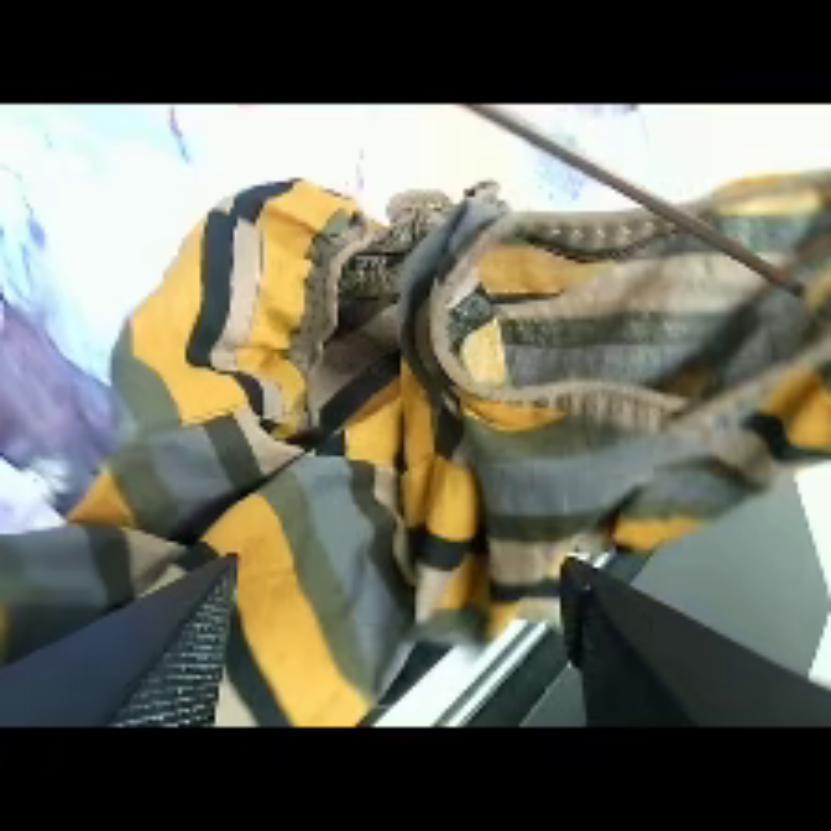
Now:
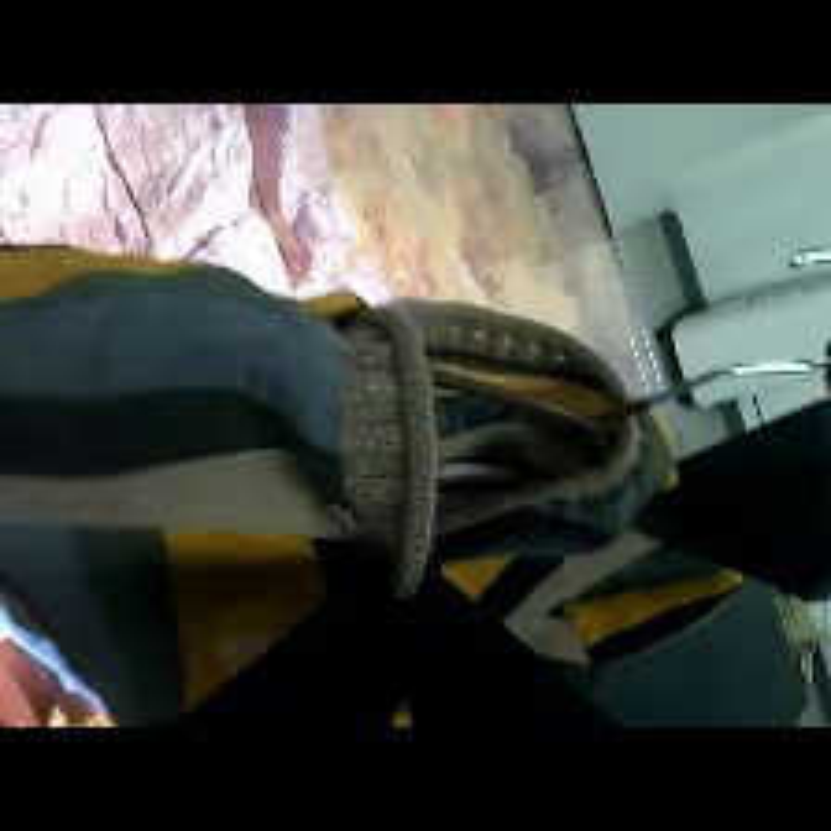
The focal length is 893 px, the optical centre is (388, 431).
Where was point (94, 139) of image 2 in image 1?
out of view
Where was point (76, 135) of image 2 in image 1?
out of view
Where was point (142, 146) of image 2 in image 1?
out of view
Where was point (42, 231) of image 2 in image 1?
out of view
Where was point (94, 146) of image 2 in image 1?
out of view
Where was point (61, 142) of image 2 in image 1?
out of view
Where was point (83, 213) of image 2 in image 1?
out of view
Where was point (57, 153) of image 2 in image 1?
out of view
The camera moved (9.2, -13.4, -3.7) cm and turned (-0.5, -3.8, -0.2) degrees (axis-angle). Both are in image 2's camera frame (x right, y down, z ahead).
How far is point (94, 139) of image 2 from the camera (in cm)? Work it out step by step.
Same point in image 1: out of view, so can't triangulate
Estimated depth ≈ 51.0 cm
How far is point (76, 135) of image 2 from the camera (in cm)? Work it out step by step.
Same point in image 1: out of view, so can't triangulate
Estimated depth ≈ 50.2 cm
